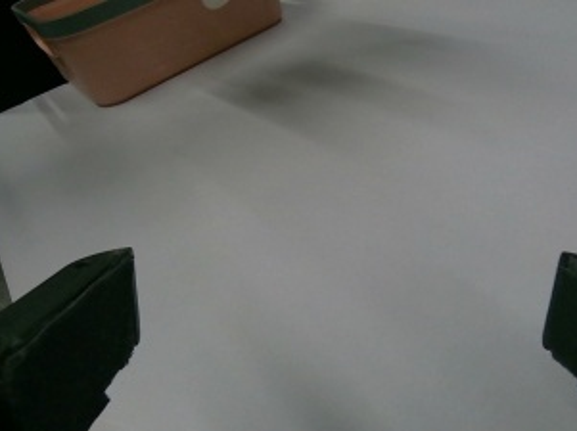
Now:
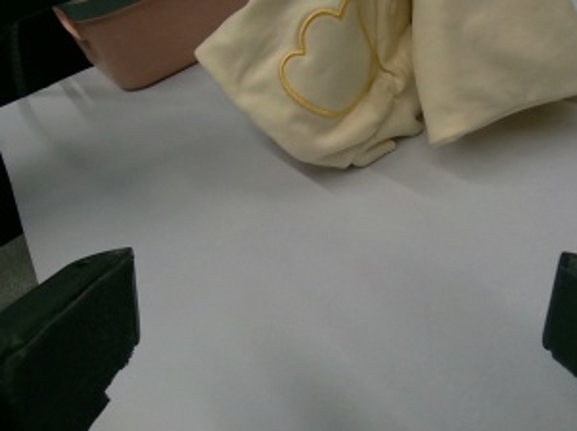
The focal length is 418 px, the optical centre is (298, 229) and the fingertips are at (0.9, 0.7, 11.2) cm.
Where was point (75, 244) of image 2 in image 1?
[50, 257]
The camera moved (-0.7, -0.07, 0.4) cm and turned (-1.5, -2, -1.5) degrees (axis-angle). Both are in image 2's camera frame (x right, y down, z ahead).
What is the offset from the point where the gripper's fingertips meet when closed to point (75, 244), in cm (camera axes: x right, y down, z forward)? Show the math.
Same point in image 1: (50, 257)
Lens distortion: small
Without the rotation = (50, 257) rotated by (1.5, 2, 1.5) degrees = (69, 239)
Disparity in x = 69 - 75 = -6 px, too small to triangulate
Depth: about 27.0 cm
Right of the camera = (x - centre x) * depth / focal length = (75 - 298) * 27.0 / 418 = -14.4 cm
Down from the camera = (y - centre y) * depth / focal length = (244 - 229) * 27.0 / 418 = 1.0 cm
Offset = (right, down, depth) - fingertips = (-14.4, 1.0, 27.0) - (0.9, 0.7, 11.2) = (-15.3, 0.3, 15.8) cm
Between the fingers? no
